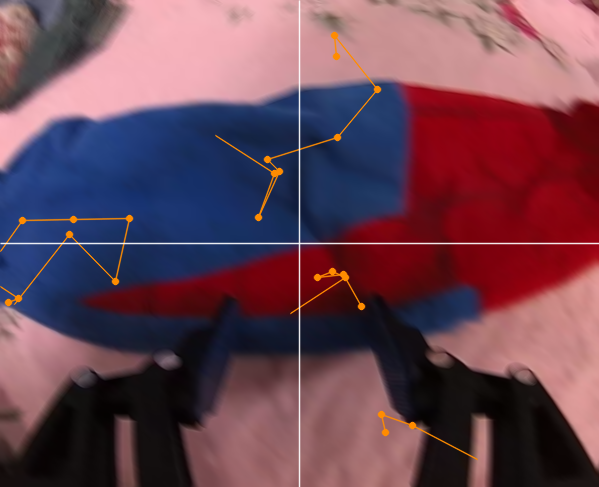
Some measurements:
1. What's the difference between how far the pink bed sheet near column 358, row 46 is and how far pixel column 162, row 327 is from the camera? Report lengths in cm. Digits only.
5.7
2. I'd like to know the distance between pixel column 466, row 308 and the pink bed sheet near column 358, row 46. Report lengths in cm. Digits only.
18.9
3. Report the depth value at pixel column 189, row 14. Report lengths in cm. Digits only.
25.0
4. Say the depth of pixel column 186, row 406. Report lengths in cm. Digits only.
6.5
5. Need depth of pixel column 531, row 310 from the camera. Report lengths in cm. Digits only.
10.4
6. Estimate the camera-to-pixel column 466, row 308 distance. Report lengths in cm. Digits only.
11.1
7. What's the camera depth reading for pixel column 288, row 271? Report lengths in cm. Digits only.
12.7
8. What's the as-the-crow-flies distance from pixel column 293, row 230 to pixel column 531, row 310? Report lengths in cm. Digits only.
11.8
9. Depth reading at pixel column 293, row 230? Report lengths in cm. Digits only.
13.2
